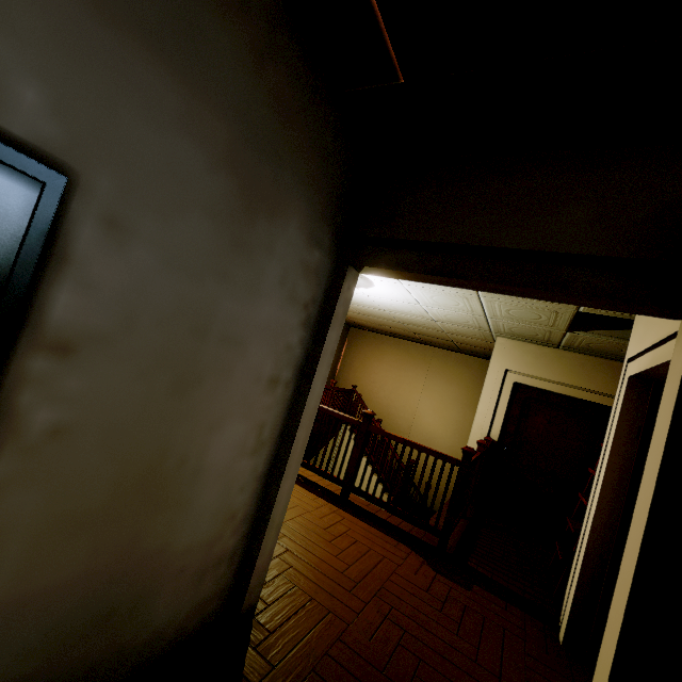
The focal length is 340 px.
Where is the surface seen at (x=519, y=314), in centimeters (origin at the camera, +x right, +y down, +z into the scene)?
(228, -33, 436)

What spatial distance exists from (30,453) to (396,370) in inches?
387

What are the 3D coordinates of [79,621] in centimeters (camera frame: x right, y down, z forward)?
(-91, 98, 119)

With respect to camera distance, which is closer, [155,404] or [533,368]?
[155,404]

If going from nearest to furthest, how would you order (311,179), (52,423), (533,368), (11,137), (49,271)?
(11,137)
(49,271)
(52,423)
(311,179)
(533,368)

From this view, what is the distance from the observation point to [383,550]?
3162mm

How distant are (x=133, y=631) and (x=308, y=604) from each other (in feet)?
3.74

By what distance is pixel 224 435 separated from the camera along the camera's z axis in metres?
1.57

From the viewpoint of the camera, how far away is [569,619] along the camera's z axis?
258 cm

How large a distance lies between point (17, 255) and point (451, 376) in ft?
31.9

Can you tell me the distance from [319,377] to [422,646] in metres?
1.81

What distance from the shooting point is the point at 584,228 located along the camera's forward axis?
4.79 ft

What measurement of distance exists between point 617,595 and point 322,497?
306 cm

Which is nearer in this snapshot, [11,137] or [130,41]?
[11,137]

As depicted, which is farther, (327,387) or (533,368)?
(327,387)

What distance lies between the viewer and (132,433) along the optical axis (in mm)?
1195

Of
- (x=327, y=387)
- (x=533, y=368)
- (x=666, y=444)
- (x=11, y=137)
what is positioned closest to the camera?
(x=11, y=137)

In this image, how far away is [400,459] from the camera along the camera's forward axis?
3.88 metres

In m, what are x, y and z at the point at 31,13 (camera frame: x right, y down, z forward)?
(-0.70, -0.74, 0.77)

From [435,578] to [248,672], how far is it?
1897 mm

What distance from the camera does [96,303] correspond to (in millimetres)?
1009

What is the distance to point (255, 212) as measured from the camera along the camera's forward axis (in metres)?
1.43

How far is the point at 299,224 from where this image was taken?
1.68m
